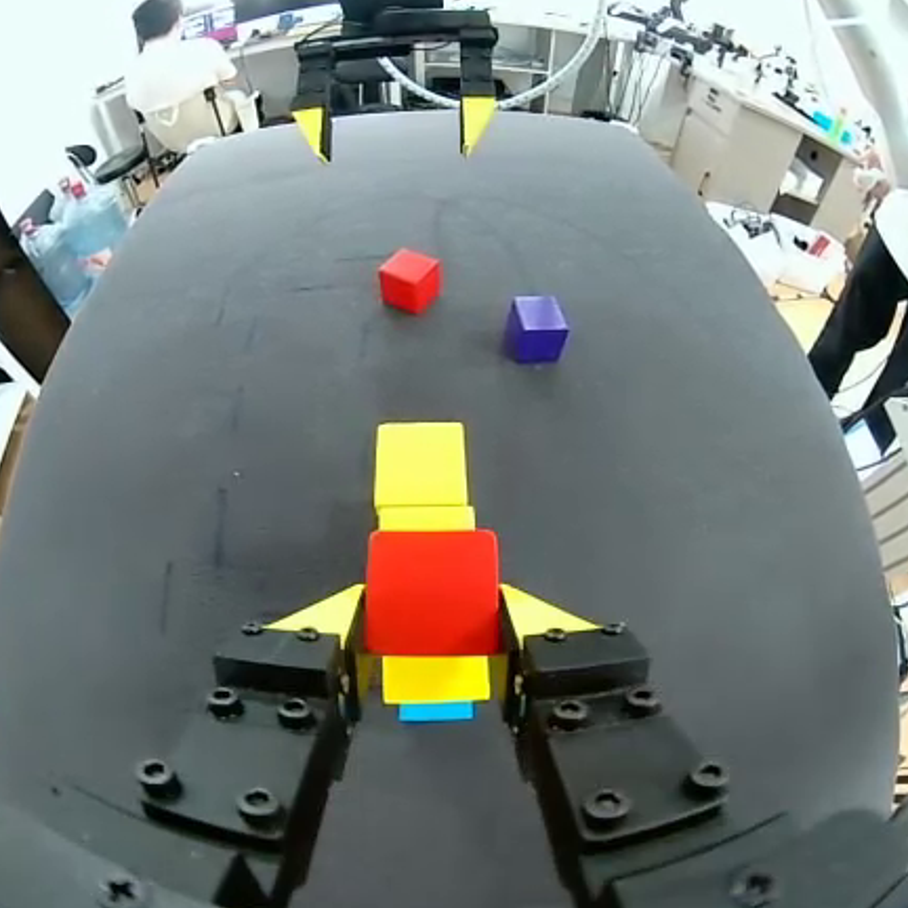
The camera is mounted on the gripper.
Suppose a depth sensor's output is colored so far things are bright and near things are dark. Which of the purple cube at <539, 331> or the yellow cube at <421, 457> shows up brighter?
Answer: the purple cube
Viewing this photo on a small screen that starts at the top and scrolls down, which of the yellow cube at <421, 457> or the red cube at <413, 276> comes into view first?
Answer: the red cube
Lowering the maximum range of a depth filter until one of the red cube at <413, 276> or the yellow cube at <421, 457> is dropped, which goes first?
Answer: the red cube
